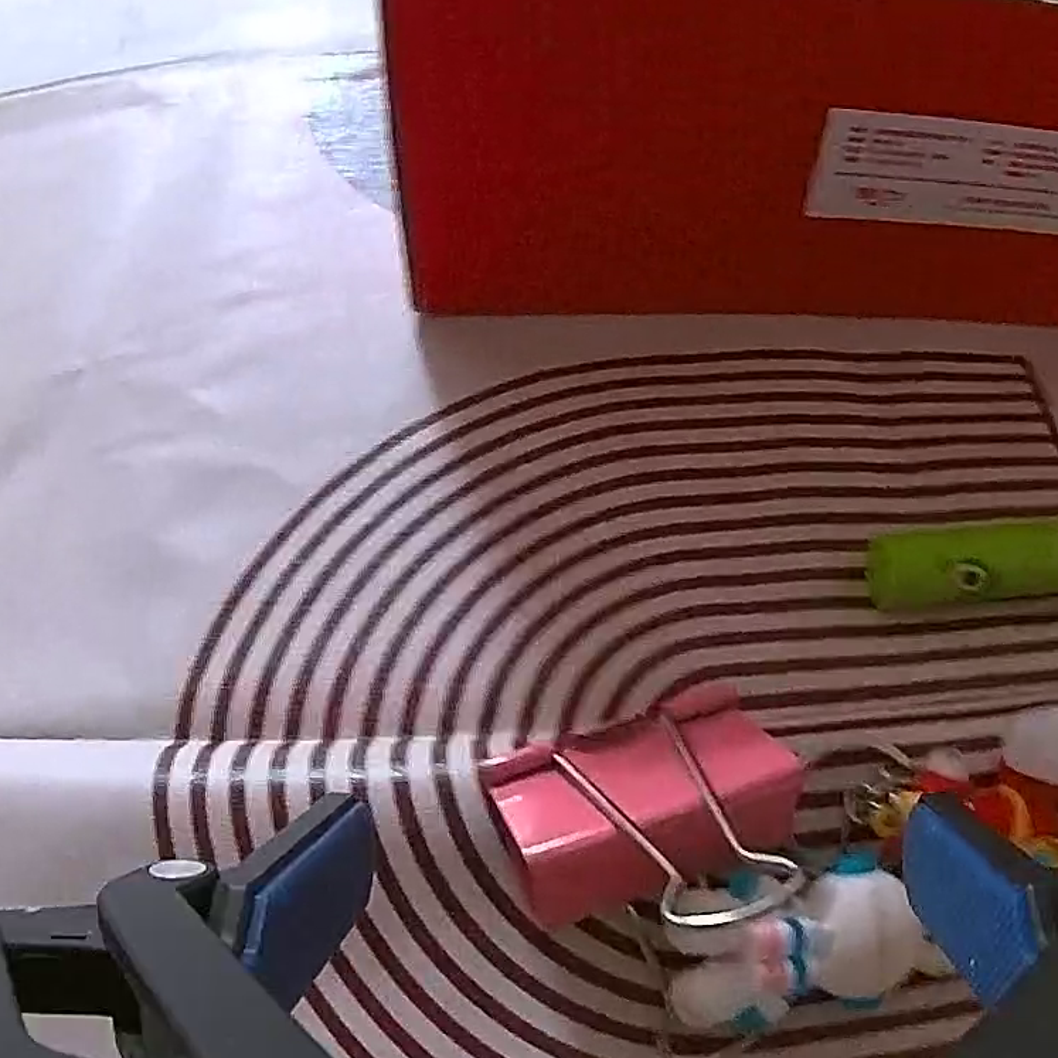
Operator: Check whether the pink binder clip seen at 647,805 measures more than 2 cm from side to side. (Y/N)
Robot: Y
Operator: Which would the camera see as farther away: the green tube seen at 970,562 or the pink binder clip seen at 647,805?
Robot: green tube
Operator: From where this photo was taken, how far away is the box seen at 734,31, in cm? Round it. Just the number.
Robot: 20
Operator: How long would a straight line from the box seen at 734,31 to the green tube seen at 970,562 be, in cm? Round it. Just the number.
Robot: 13
